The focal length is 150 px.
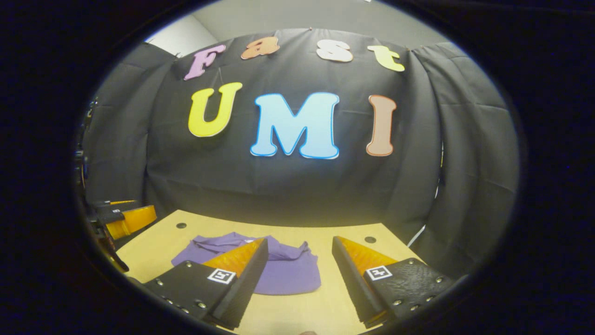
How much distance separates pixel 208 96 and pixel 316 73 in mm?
536

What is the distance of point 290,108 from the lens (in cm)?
55.7

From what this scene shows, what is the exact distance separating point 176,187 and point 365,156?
3.143ft

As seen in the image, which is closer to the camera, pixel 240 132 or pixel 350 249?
pixel 350 249

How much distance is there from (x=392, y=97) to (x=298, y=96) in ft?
1.494

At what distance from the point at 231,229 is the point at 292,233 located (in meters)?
0.271

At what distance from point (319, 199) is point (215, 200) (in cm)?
49.0

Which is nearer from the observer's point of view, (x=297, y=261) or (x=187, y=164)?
(x=297, y=261)

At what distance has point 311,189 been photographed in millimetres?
611

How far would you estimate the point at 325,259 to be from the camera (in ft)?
1.422

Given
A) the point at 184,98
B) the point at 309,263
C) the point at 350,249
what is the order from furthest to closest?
1. the point at 184,98
2. the point at 309,263
3. the point at 350,249

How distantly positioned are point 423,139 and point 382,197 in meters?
0.399

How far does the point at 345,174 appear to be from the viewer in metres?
0.596

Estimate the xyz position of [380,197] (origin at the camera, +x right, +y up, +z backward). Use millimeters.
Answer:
(398, -145, -635)

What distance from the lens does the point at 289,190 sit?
0.615 metres

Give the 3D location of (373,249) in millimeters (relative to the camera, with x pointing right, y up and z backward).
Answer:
(301, -353, -470)

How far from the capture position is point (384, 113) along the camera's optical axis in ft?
1.768

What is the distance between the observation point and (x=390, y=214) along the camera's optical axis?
24.86 inches

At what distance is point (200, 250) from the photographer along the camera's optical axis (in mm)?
375

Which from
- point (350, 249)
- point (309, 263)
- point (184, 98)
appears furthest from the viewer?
point (184, 98)

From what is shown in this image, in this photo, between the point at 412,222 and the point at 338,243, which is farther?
the point at 412,222

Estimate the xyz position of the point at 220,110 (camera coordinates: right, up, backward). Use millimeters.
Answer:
(-358, 320, -566)

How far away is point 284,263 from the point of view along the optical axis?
0.388 metres
